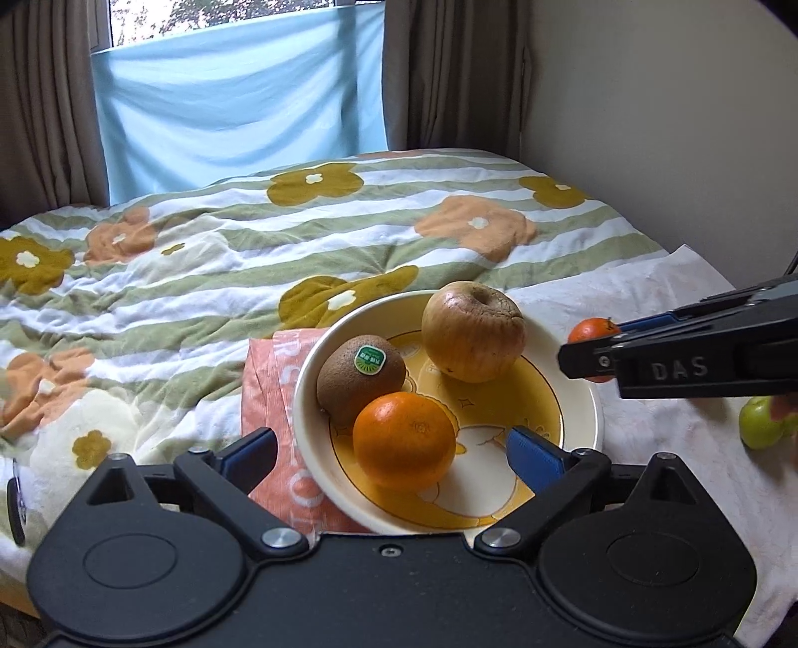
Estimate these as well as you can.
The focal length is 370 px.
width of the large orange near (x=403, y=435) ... 6 centimetres
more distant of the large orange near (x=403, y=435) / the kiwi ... the kiwi
